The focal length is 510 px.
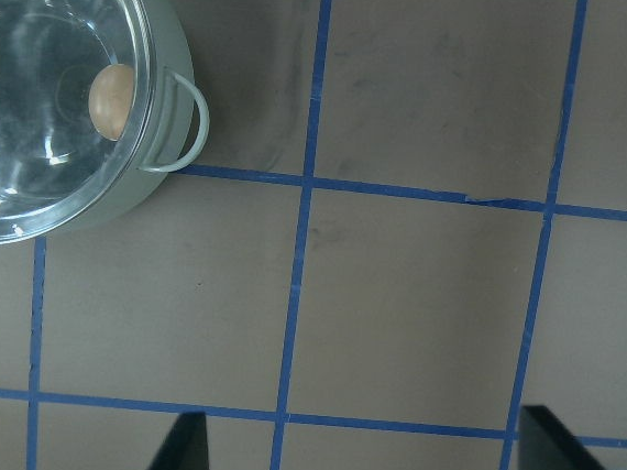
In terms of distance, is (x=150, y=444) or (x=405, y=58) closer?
(x=405, y=58)

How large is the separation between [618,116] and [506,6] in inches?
5.96

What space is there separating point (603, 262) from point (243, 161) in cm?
36.8

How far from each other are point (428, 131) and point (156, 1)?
0.258m

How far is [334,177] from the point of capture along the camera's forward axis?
48.2cm

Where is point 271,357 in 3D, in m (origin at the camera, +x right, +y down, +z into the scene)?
(-0.042, 0.121, 0.508)

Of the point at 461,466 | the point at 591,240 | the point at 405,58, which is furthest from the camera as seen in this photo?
the point at 461,466

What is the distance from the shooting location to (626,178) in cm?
48.8

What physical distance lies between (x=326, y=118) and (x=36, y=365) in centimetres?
37.1

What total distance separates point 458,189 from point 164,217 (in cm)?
28.2

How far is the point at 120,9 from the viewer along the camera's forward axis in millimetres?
338

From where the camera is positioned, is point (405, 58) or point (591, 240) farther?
point (591, 240)

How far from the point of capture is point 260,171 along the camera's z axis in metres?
0.479

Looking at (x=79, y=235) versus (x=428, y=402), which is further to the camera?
(x=428, y=402)

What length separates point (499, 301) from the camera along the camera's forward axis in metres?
0.504

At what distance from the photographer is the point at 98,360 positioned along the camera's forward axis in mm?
505

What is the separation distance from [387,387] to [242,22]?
0.378 meters

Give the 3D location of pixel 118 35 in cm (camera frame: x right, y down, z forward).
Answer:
(-15.6, -15.9, 40.7)

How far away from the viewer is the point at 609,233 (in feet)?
1.627

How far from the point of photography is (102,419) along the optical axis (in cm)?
51.5

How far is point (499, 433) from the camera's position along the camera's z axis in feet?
1.723

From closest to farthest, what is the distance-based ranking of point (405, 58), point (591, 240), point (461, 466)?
point (405, 58) < point (591, 240) < point (461, 466)

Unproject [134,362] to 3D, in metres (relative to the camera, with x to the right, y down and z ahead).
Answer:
(-0.176, 0.126, 0.506)
